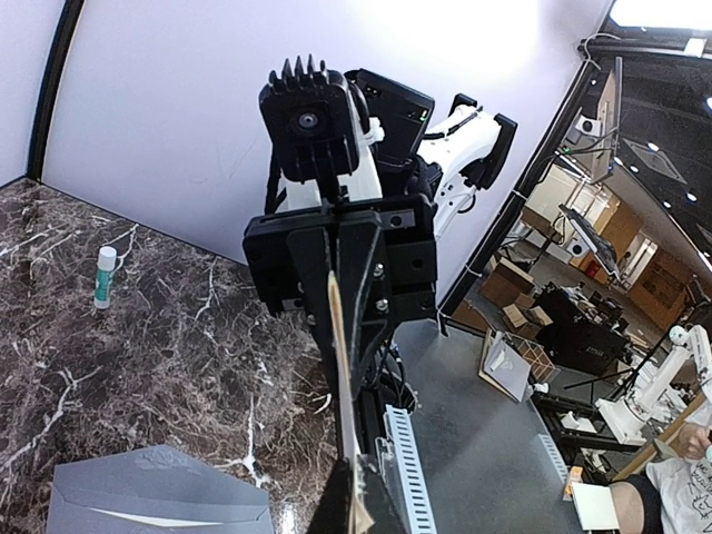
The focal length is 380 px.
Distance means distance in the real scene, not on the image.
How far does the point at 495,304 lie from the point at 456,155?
143.42 inches

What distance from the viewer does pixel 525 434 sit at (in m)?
0.65

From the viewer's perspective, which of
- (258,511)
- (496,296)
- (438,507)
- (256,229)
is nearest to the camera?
(256,229)

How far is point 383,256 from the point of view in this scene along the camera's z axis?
7.34 inches

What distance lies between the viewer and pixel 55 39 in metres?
0.51

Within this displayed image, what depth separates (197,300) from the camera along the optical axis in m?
0.57

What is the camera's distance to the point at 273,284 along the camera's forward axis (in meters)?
0.21

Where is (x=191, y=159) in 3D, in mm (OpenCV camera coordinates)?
(-305, -215, 691)

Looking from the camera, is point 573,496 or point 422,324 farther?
point 422,324

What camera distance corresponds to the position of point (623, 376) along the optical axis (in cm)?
308.6

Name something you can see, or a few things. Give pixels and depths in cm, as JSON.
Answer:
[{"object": "small glue stick", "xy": [105, 275], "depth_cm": 42.7}]

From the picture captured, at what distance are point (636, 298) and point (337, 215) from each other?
547.3 cm

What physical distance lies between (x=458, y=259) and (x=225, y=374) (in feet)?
1.88

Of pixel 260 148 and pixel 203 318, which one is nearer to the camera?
pixel 203 318

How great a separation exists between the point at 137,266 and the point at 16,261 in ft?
0.68

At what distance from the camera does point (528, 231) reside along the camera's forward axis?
0.80 metres

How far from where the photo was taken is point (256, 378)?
49.7cm

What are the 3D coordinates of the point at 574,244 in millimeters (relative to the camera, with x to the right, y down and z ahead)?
(557, -60, 818)
